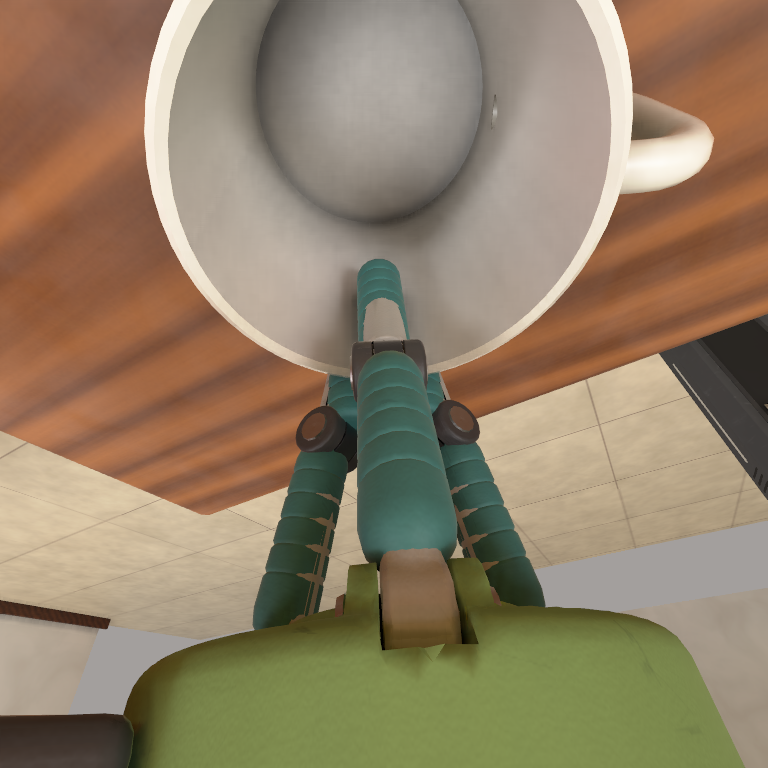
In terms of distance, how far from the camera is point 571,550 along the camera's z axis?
2852 millimetres

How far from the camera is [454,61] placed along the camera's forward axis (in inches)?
5.22

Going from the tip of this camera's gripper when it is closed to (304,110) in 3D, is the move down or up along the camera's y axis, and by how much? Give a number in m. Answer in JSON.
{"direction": "up", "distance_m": 0.076}

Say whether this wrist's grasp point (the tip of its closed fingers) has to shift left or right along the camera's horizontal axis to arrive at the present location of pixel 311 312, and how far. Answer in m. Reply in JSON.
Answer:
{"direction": "left", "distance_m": 0.020}

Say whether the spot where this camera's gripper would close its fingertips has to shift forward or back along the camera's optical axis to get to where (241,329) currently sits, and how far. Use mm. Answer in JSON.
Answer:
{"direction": "back", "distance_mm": 35}

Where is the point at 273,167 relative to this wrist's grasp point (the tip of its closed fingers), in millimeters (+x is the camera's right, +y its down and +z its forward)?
(-39, -60, 16)

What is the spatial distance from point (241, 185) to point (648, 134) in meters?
0.110

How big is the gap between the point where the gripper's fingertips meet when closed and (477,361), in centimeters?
16.1

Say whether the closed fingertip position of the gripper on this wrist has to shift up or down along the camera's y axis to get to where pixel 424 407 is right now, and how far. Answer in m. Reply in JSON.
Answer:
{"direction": "down", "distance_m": 0.024}

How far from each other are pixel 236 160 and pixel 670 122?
113 millimetres

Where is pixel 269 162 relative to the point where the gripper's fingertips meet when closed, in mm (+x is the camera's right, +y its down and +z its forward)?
(-40, -60, 14)

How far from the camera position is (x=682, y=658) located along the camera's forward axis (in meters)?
0.044

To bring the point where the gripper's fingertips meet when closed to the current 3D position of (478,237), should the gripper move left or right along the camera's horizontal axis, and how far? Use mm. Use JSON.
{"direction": "right", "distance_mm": 32}

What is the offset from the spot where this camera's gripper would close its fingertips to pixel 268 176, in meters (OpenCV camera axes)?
(-0.039, -0.052, 0.009)

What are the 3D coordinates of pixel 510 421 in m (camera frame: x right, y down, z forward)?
(0.514, 0.152, 1.615)

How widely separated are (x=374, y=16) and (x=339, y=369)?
0.366 feet

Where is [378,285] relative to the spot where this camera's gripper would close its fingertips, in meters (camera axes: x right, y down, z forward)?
(0.000, -0.008, -0.017)

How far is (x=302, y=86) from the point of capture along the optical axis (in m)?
0.134

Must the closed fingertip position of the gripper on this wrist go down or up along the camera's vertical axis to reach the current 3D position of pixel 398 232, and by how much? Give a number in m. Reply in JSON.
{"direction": "up", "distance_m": 0.042}

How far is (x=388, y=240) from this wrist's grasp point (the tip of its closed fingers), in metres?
0.047
